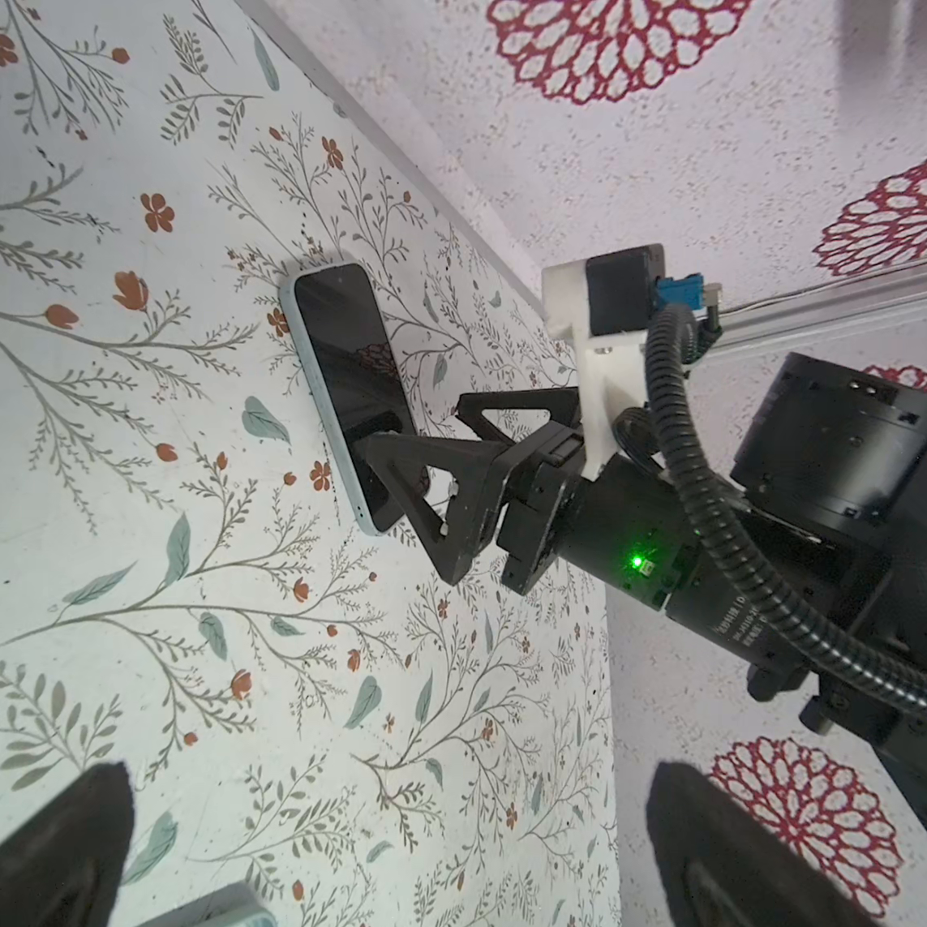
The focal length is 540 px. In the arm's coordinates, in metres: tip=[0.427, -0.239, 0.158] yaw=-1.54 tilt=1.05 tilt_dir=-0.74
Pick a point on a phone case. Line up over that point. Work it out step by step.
Phone case: pixel (288, 289)
Going straight down, the gripper lands at: (33, 702)
Error right in the image ≈ 0.097 m
Error up in the image ≈ 0.187 m
Image right, in the arm's axes = (cos(yaw), sin(yaw)) = (cos(-1.54), sin(-1.54)) = (0.031, -1.000)
Image up, in the arm's axes = (-sin(yaw), cos(yaw)) = (1.000, 0.031)
Move = error right * image right + error up * image up = 0.097 * (0.031, -1.000) + 0.187 * (1.000, 0.031) = (0.190, -0.091) m
Target = tip + move = (0.427, -0.239) + (0.190, -0.091) = (0.617, -0.330) m
Distance to move = sqrt(0.190^2 + (-0.091)^2) = 0.211 m
Already lined up (within 0.02 m)? 0.211 >= 0.02, so no
